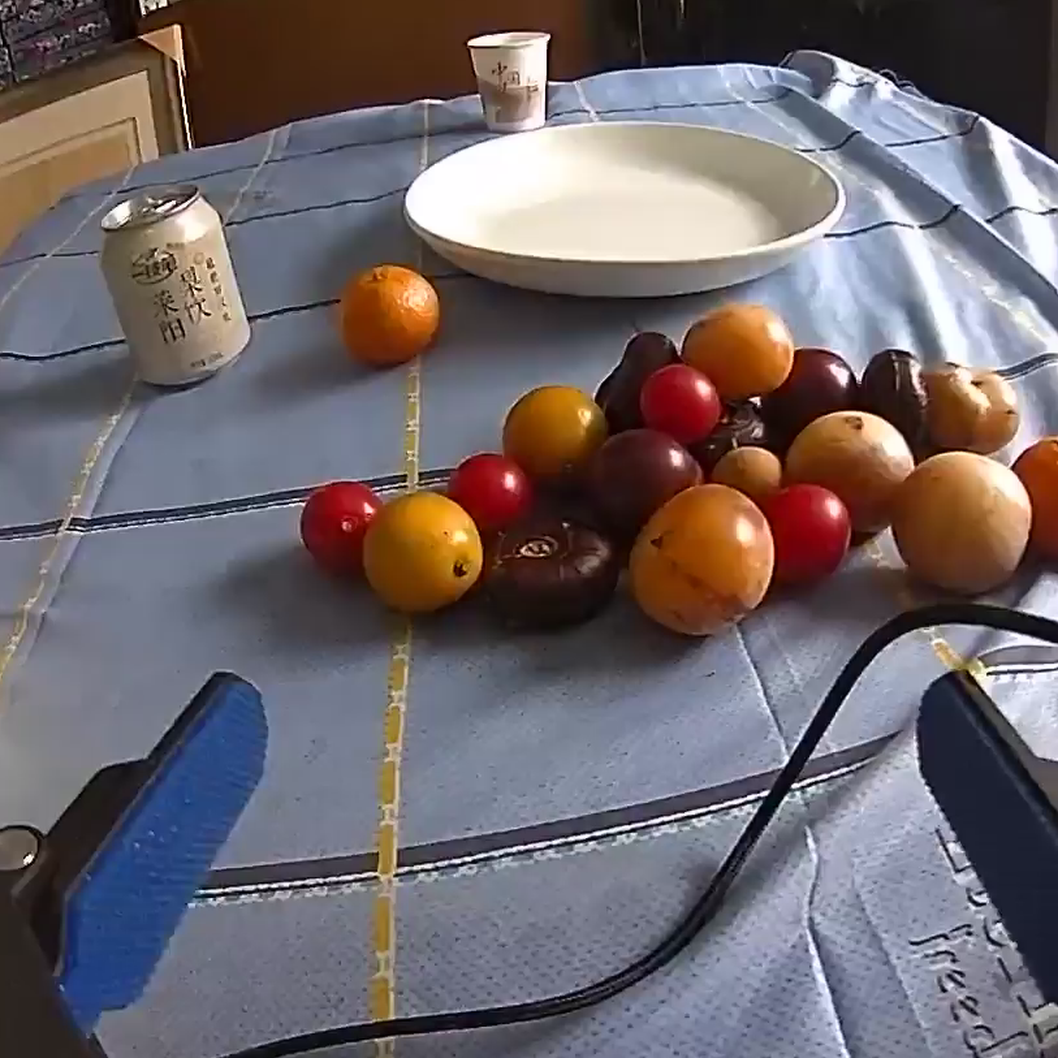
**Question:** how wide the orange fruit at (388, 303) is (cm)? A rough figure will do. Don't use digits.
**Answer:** five centimetres

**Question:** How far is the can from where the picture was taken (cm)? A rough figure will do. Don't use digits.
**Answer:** thirty-three centimetres

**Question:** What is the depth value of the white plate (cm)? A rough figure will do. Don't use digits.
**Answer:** forty-nine centimetres

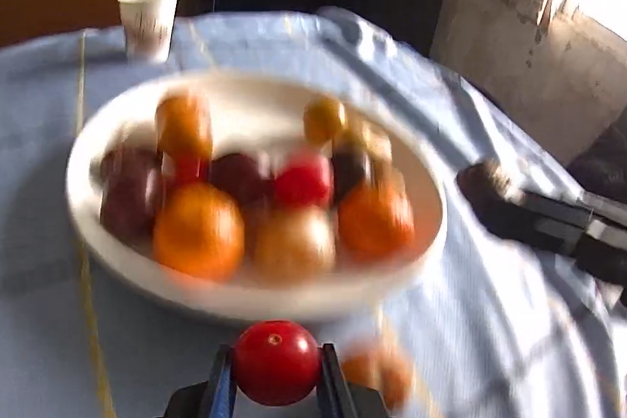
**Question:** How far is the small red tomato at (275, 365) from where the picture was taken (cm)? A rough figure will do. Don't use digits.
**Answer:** eleven centimetres

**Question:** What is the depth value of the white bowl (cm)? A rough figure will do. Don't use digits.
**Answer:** thirty-three centimetres

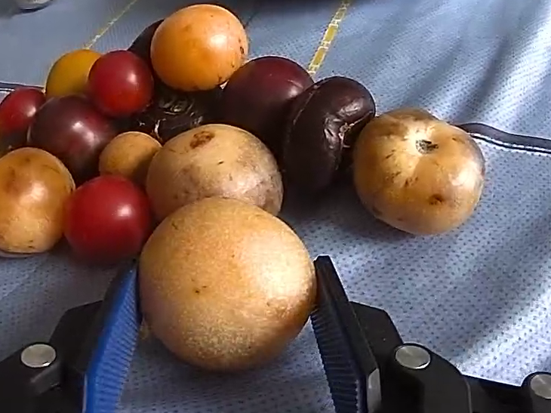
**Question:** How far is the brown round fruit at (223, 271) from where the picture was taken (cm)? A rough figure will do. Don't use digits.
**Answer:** ten centimetres

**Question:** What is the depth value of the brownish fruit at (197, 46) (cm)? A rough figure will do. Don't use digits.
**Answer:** seventeen centimetres

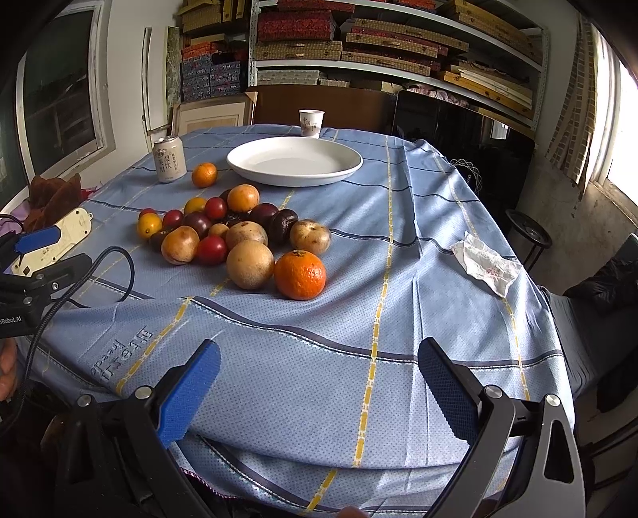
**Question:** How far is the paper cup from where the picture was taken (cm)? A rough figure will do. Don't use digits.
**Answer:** sixty centimetres

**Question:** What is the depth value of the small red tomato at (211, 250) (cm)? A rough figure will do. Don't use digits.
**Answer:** twenty-three centimetres

